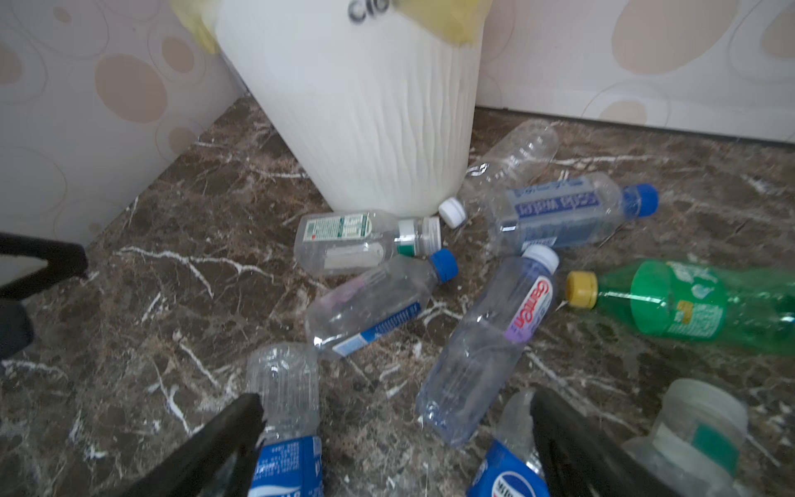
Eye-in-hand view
(1) Would a rightward sideways sweep of the gripper, in the camera's view, be the direction that could clip the blue-capped bottle at (567, 213)?
Solution: yes
(2) If the white cap at (539, 252) were slid sideways to the farther side edge of the photo, which edge would it reach, left or right?
Solution: left
(3) Fill the blank with right or left so the sentence is correct for the camera view: 'The gripper is not to the ___ of the blue-capped bottle at (567, 213).'
Solution: right
